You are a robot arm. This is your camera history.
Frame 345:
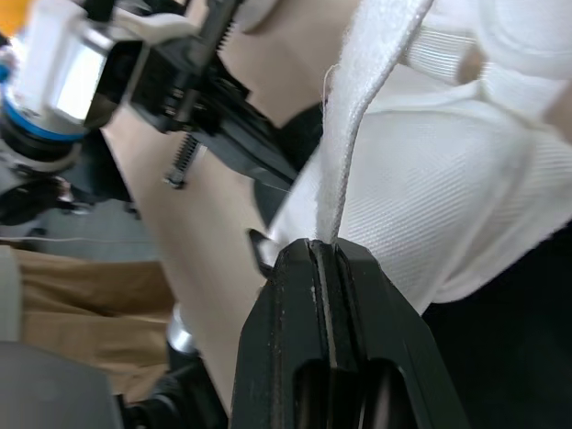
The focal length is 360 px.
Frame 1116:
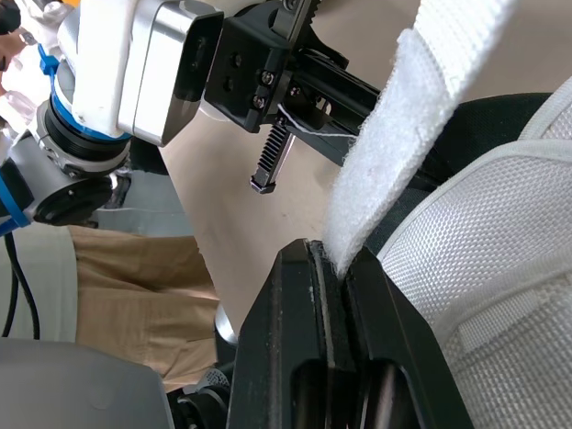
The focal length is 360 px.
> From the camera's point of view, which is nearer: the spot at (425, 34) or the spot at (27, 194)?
The spot at (425, 34).
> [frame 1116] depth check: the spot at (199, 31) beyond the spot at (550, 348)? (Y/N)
Y.
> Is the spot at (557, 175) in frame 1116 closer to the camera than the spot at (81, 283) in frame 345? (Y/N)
Y.
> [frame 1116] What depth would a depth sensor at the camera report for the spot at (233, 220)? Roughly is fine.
Approximately 27 cm.
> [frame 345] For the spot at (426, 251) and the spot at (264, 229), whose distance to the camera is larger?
The spot at (264, 229).
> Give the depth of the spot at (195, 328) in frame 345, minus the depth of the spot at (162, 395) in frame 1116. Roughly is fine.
-5 cm.
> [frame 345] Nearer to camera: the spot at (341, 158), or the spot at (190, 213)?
The spot at (341, 158).
